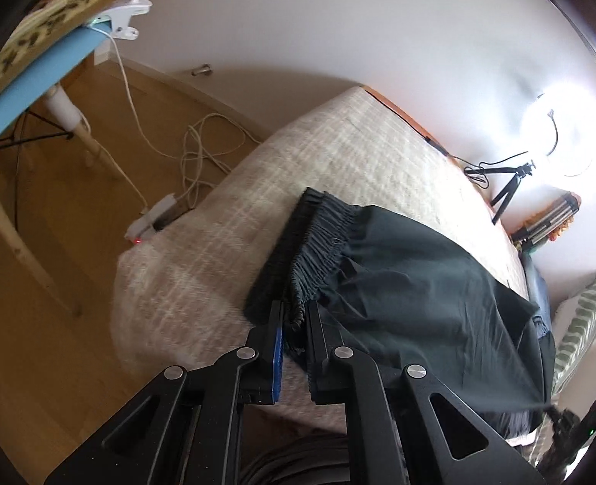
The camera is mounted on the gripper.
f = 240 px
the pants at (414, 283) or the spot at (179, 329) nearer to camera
The spot at (179, 329)
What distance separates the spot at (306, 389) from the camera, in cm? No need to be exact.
12 cm
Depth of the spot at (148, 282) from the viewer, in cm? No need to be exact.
12 cm
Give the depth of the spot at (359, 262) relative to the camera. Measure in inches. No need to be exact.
6 in
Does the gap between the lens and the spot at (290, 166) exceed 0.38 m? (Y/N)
N
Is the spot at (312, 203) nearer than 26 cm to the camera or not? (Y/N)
Y
